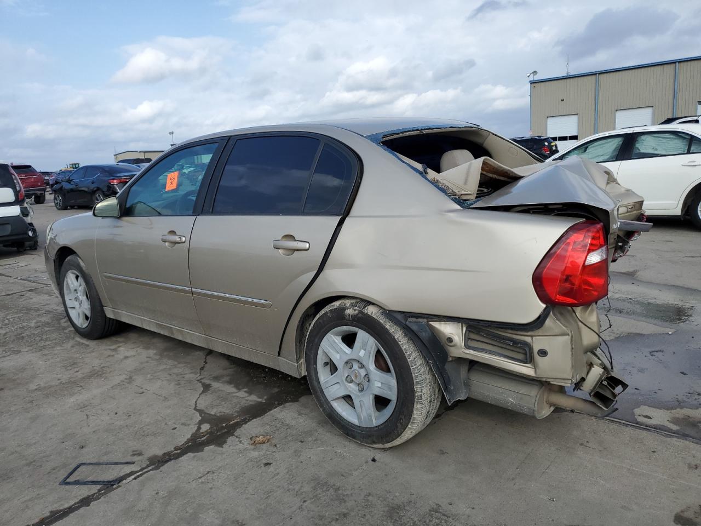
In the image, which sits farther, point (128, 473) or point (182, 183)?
point (182, 183)

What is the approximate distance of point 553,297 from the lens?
217cm

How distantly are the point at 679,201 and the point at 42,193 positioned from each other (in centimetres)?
2481

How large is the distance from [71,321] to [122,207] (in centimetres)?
143

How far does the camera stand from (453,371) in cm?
247

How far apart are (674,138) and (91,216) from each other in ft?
26.0

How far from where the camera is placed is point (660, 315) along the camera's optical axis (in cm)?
456

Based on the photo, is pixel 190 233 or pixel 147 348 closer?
pixel 190 233

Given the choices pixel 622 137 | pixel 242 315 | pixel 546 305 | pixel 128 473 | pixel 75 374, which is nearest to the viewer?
pixel 546 305

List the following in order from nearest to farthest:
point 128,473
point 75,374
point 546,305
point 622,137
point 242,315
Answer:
point 546,305 → point 128,473 → point 242,315 → point 75,374 → point 622,137

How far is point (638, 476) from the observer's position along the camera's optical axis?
244 centimetres

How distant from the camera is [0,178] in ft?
30.8

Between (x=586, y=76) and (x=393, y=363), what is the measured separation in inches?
1406

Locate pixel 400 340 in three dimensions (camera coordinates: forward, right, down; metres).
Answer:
(2.50, 0.23, 0.35)

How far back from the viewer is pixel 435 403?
8.49 ft

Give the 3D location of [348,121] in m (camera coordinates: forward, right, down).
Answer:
(3.26, -0.01, -0.84)

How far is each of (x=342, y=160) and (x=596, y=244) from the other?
51.2 inches

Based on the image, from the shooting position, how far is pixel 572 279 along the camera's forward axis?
218cm

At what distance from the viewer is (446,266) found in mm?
2377

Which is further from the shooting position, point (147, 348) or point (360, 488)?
point (147, 348)

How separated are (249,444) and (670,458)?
6.74 ft

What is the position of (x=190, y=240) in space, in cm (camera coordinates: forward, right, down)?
(344, -100, -14)

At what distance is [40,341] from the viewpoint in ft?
15.6
